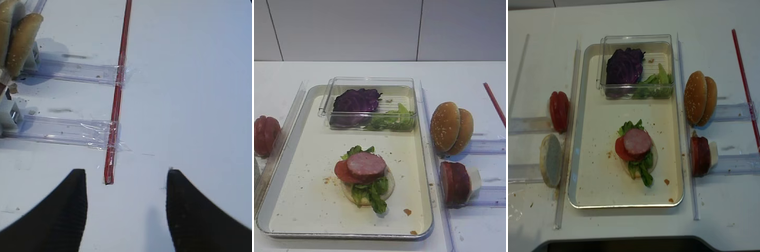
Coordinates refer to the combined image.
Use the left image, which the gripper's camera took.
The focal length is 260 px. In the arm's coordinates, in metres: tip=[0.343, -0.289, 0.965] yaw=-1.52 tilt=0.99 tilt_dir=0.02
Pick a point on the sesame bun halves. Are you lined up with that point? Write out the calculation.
Sesame bun halves: at (14, 32)
Where the gripper would land if it went straight down: (117, 238)
Gap right in the image: about -0.133 m
Gap up in the image: about 0.218 m
Image right, in the arm's axes = (cos(yaw), sin(yaw)) = (cos(-1.52), sin(-1.52)) = (0.051, -0.999)
Image up, in the arm's axes = (-sin(yaw), cos(yaw)) = (0.999, 0.051)
Move = gap right * image right + gap up * image up = -0.133 * (0.051, -0.999) + 0.218 * (0.999, 0.051) = (0.211, 0.144) m
New position = tip + move = (0.343, -0.289) + (0.211, 0.144) = (0.554, -0.145) m
Distance to move = sqrt(0.211^2 + 0.144^2) = 0.255 m
Lined up (within 0.02 m)? 0.255 >= 0.02, so no
